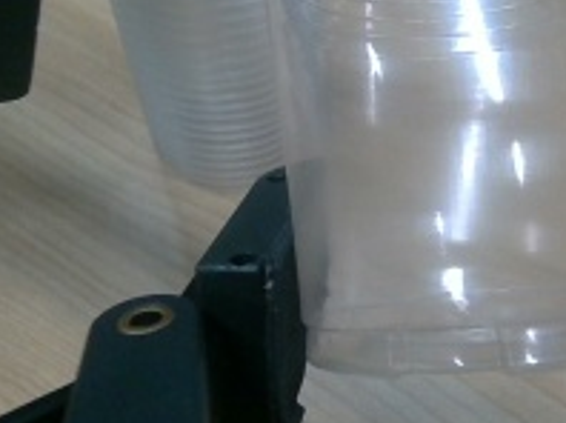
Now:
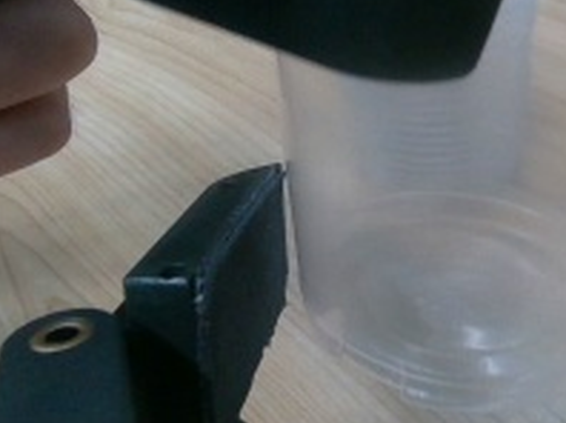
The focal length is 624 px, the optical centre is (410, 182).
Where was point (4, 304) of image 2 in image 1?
out of view
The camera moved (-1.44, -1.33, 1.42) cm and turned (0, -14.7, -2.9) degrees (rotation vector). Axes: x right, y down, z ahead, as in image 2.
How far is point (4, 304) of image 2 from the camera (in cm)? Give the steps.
In image 1: out of view, so can't triangulate
Estimated depth ~ 23.1 cm
